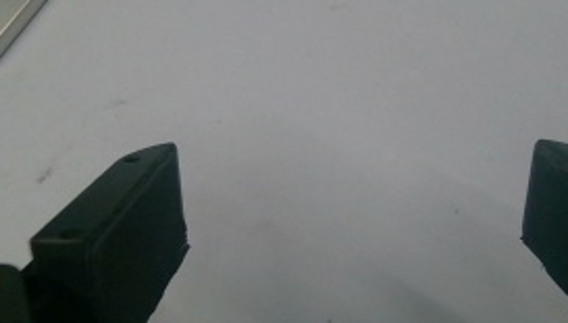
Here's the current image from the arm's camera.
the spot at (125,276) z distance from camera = 7.2cm
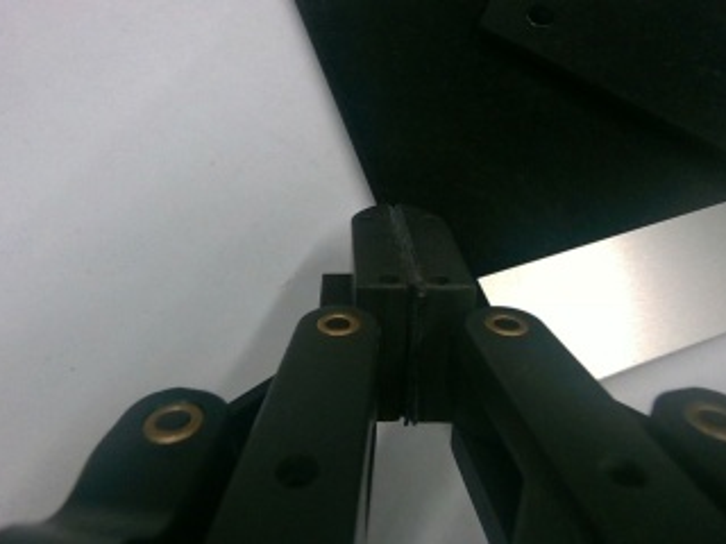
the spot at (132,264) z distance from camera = 10.7cm
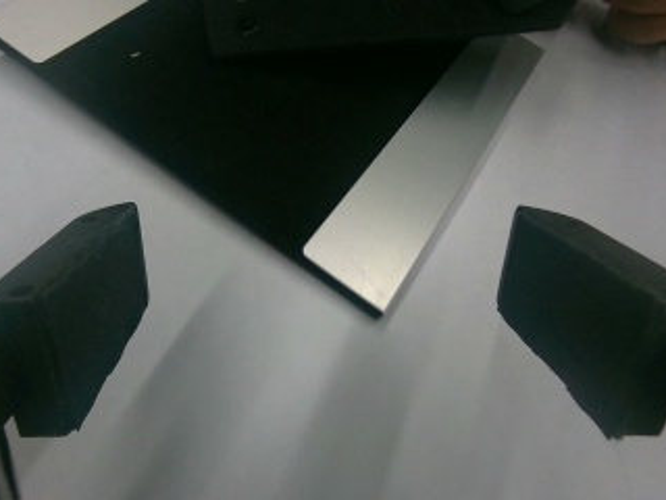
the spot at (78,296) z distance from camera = 6.9cm
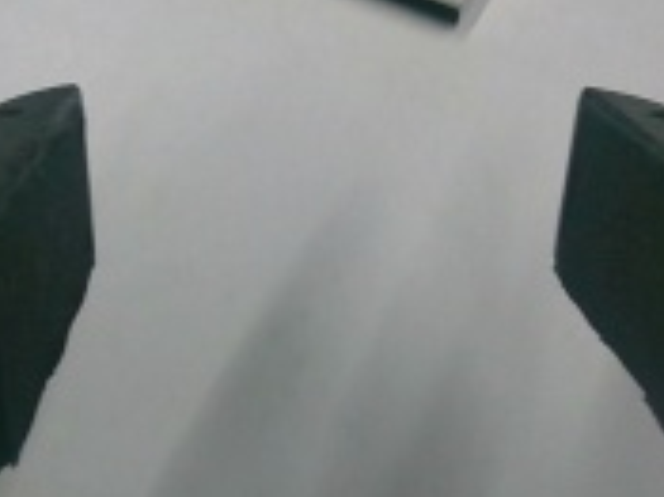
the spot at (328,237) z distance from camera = 14.2cm
